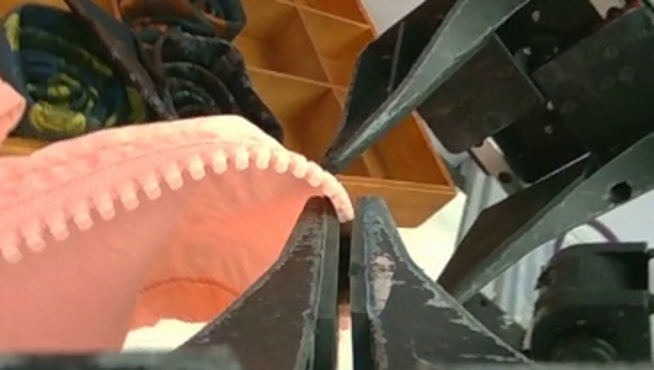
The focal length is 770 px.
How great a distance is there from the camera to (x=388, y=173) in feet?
1.959

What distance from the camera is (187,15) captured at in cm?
46.7

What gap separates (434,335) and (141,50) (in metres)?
0.383

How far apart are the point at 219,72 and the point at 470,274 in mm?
254

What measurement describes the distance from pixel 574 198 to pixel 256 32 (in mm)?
368

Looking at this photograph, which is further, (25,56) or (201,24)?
(201,24)

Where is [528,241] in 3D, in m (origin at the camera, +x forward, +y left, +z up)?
(0.271, -0.071, -0.019)

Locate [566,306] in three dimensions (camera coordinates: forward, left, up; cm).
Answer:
(42.9, -13.3, -6.7)

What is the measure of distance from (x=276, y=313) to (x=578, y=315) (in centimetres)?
36.9

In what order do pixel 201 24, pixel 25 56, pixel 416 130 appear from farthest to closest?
pixel 416 130, pixel 201 24, pixel 25 56

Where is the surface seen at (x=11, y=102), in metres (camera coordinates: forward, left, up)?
(0.337, 0.137, 0.036)

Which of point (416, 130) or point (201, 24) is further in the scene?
point (416, 130)

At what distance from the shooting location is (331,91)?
55.8 centimetres

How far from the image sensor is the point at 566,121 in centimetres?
29.7

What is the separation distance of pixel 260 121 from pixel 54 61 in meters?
0.119

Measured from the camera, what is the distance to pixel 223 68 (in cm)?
47.2

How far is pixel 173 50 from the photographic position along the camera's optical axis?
45.6 cm

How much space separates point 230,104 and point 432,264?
220mm

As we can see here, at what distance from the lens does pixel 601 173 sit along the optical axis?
274 millimetres

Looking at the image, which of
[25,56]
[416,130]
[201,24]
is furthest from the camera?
[416,130]

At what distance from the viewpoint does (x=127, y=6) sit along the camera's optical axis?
0.464 metres

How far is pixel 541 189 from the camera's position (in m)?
0.293
